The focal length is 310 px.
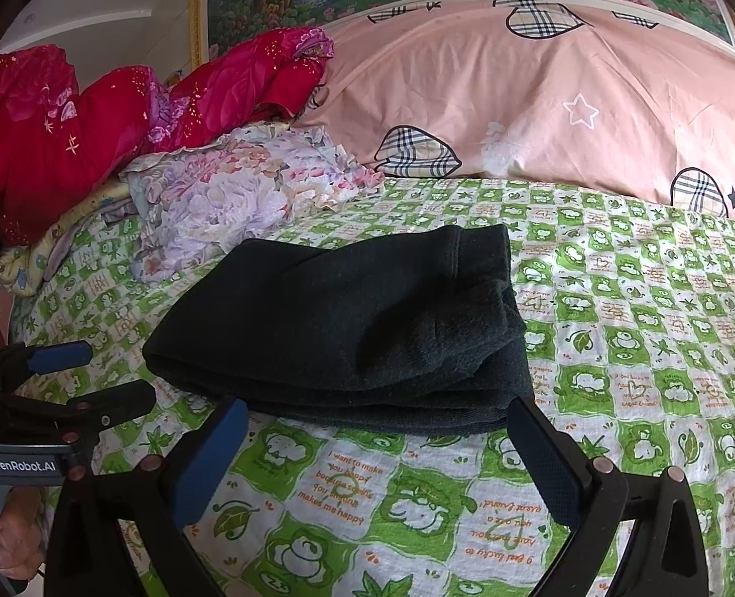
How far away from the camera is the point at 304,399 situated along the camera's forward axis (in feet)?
0.458

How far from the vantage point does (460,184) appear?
0.449m

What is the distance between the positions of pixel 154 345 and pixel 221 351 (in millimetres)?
62

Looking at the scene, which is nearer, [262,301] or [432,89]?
[262,301]

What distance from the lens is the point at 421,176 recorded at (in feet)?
1.654

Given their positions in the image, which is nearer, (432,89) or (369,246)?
(369,246)

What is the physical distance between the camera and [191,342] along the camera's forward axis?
0.159 metres

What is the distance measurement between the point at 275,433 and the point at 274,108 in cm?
61.9

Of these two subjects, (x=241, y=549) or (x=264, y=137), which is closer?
(x=241, y=549)

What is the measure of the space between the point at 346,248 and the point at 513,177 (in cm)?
35.6

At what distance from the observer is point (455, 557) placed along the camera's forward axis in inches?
3.39

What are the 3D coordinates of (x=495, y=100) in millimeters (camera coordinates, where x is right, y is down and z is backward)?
(196, -313, -379)

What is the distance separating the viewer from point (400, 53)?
416 mm

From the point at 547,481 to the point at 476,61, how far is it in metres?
0.537

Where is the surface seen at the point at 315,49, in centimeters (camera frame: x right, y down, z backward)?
(-10.9, -49.9, -46.3)

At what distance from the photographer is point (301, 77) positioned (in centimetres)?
49.2

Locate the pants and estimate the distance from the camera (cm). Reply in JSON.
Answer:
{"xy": [350, 329], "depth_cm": 14.8}

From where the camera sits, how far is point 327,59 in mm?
495
